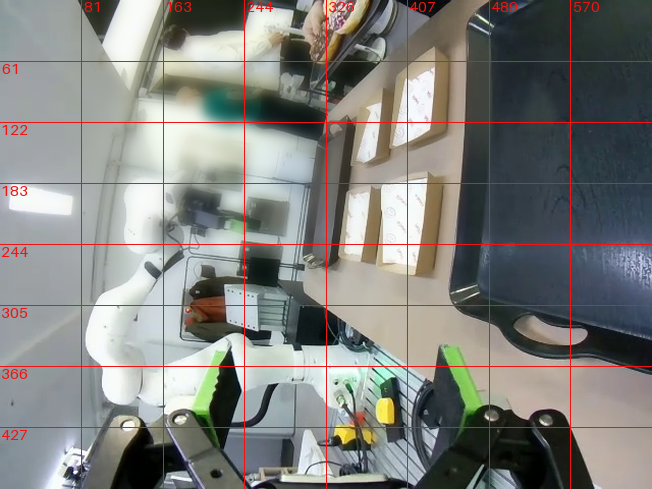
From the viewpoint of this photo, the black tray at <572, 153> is 0.28 m away.
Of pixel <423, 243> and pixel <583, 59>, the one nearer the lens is pixel <583, 59>.
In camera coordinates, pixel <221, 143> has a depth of 4.22 m.
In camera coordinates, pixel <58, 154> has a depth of 2.32 m.
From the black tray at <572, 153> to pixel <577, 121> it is 0.03 m.
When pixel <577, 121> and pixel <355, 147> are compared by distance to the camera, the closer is pixel <577, 121>.
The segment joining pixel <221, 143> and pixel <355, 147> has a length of 3.80 m.
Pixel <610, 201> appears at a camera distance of 0.24 m.
